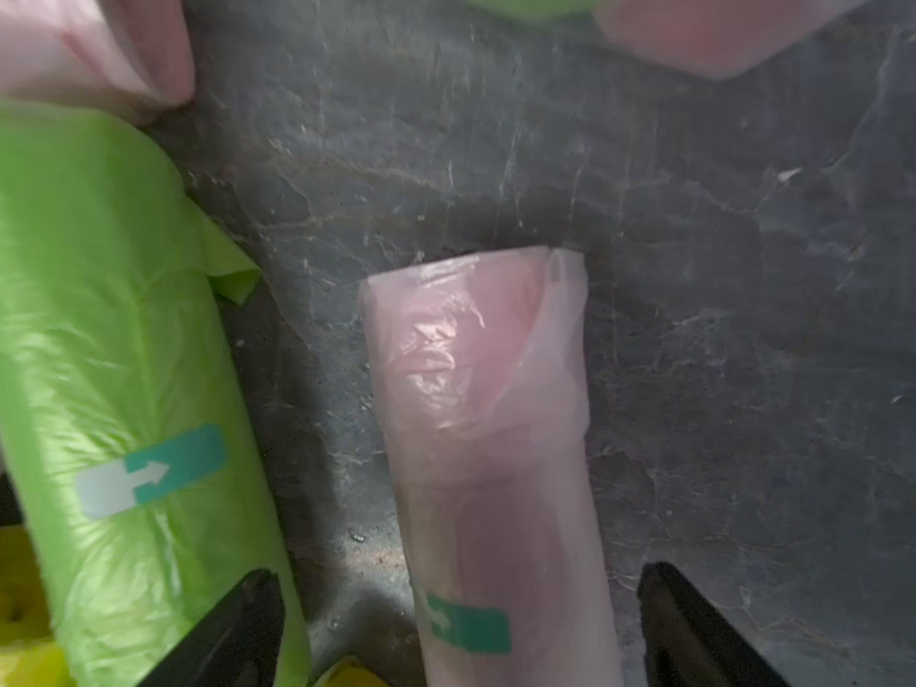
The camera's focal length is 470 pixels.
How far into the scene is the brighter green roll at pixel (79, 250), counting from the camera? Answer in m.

0.097

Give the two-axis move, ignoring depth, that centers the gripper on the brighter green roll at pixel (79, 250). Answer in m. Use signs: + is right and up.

-0.078, 0.060

